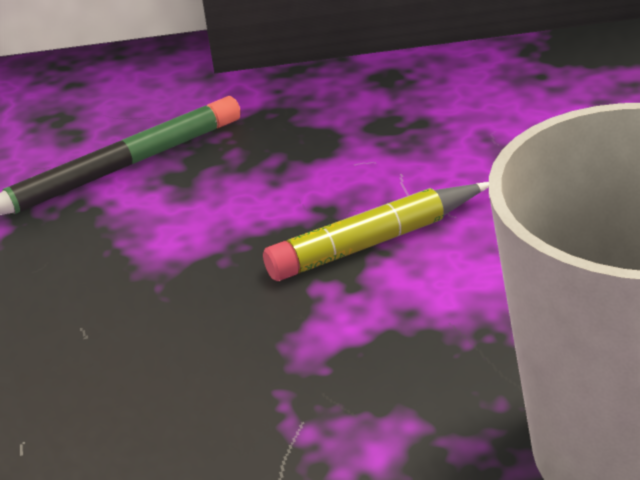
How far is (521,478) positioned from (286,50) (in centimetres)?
26.5

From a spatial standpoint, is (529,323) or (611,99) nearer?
(529,323)

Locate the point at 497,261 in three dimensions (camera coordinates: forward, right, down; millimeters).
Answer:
(402, 60, 7)

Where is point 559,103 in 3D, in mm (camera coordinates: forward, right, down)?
(484, 97, -56)

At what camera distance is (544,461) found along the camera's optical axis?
0.315 m

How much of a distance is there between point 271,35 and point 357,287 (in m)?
0.170

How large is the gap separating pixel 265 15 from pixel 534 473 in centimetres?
26.7

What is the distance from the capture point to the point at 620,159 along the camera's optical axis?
31.1 cm

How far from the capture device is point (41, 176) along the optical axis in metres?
0.455

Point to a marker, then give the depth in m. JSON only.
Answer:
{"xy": [364, 230], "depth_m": 0.408}

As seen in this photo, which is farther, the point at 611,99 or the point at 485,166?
the point at 611,99

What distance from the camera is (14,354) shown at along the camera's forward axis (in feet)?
1.268

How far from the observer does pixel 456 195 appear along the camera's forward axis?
42.2 centimetres

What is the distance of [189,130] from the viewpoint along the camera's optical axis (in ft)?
1.579

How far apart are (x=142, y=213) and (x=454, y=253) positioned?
0.394 feet

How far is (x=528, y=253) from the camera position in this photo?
26.4 centimetres

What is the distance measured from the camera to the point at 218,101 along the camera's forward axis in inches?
19.31
